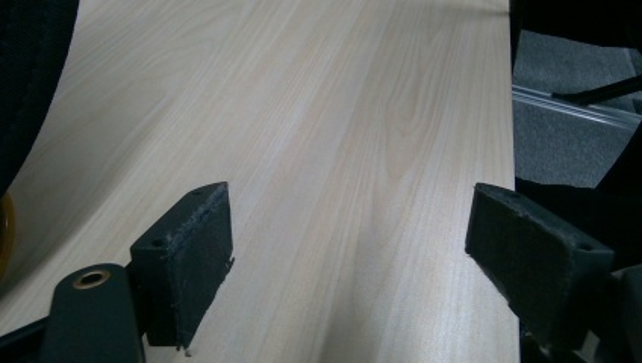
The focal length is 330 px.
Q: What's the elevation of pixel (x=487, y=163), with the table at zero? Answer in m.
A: 0.000 m
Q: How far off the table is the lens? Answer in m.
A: 0.155 m
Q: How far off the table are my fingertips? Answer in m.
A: 0.058 m
